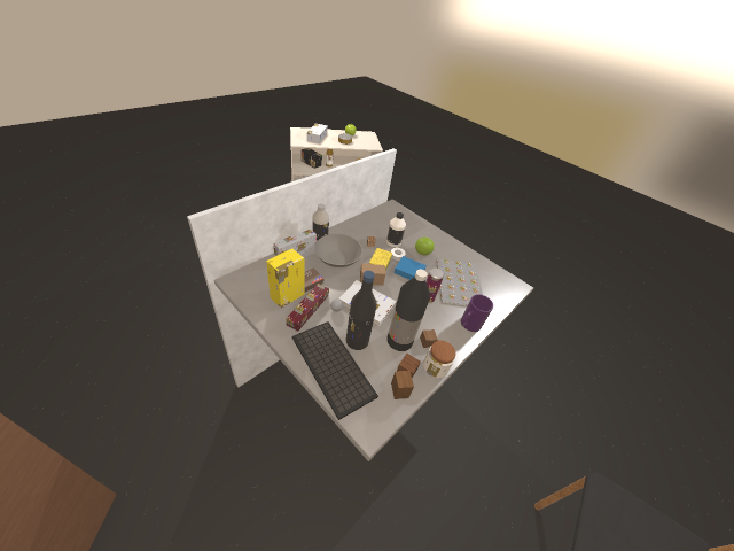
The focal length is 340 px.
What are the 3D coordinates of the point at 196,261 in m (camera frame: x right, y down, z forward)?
(-1.219, -0.103, 2.446)

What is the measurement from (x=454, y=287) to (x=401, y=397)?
0.525 meters

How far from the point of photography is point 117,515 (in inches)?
54.38

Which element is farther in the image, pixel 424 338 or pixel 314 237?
pixel 314 237

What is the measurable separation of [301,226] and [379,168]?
18.66 inches

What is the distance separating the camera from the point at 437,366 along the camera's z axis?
1.007m

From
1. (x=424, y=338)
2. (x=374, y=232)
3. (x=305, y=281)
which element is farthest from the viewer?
(x=374, y=232)

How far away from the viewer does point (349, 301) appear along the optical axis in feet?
3.952

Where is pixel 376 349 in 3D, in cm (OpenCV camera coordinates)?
(3.1, 23.8, 109.9)

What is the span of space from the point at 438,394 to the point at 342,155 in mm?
1659

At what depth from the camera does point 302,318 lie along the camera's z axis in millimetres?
1103

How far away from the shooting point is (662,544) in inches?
44.97

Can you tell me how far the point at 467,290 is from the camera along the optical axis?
133.2 cm

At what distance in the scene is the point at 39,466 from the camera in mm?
1028

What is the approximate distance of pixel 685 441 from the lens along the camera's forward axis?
1.916m

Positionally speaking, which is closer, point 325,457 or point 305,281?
point 305,281

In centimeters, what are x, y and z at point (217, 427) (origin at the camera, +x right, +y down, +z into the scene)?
(-73.0, 74.1, 166.6)

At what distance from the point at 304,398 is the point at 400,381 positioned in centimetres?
103.5

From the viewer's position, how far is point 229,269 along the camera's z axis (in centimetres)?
130.4

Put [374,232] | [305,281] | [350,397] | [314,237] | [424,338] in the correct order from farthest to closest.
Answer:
[374,232]
[314,237]
[305,281]
[424,338]
[350,397]

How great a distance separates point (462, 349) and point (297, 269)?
60.8 centimetres

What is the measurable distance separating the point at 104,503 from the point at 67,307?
124.6 centimetres

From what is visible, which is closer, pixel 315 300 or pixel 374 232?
pixel 315 300
